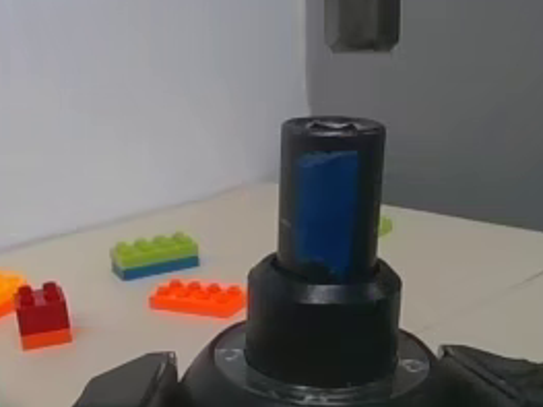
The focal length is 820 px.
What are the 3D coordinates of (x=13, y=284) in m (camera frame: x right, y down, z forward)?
(-0.185, 0.057, 0.575)

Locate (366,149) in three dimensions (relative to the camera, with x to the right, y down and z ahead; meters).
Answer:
(0.009, -0.005, 0.082)

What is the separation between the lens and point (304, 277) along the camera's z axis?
84mm

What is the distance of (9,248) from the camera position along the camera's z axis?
28.64 inches

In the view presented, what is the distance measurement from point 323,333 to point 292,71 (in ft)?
2.84

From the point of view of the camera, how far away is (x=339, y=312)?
0.269ft

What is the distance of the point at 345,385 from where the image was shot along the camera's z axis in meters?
0.08

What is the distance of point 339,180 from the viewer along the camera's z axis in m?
0.08

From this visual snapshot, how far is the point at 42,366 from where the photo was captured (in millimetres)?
466

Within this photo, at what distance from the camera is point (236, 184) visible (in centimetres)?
89.9

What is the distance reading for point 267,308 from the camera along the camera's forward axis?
8.5cm

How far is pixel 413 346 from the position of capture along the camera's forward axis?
3.71 inches

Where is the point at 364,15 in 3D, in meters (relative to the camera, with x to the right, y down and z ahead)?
(0.009, -0.018, 0.082)
